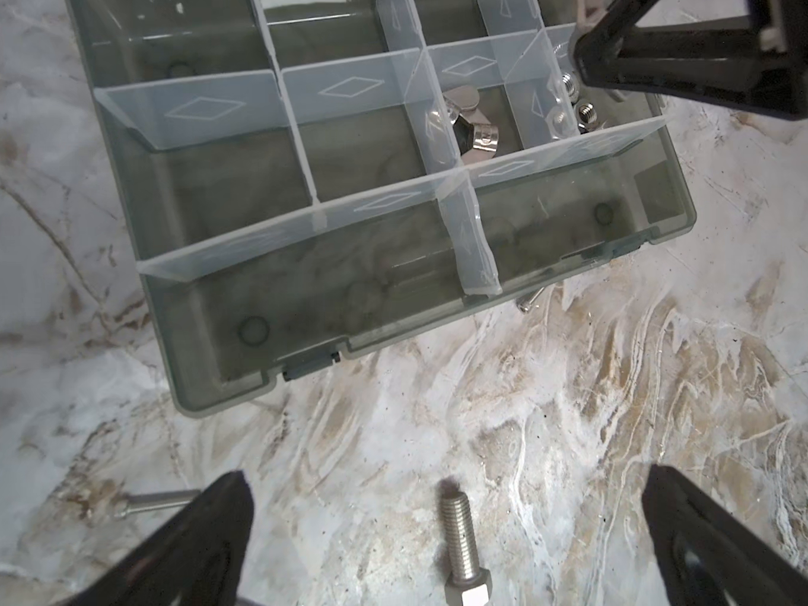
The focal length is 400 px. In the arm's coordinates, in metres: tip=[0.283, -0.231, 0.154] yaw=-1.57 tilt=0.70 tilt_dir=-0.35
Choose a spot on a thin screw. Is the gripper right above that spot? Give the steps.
Thin screw: pixel (455, 503)
Where the gripper would land: (377, 408)
Gap right in the image ≈ 0.043 m
Gap up in the image ≈ -0.048 m
Image right, in the arm's axes = (cos(yaw), sin(yaw)) = (cos(-1.57), sin(-1.57)) = (0.001, -1.000)
Image up, in the arm's axes = (-sin(yaw), cos(yaw)) = (1.000, 0.001)
Move = gap right · image right + gap up · image up = 0.043 · (0.001, -1.000) + (-0.048) · (1.000, 0.001) = (-0.048, -0.043) m
Target = tip + move = (0.283, -0.231) + (-0.048, -0.043) = (0.235, -0.274) m
Length of the move = √((-0.048)² + (-0.043)²) = 0.064 m
Lined up (within 0.02 m)? 0.064 ≥ 0.02, so no
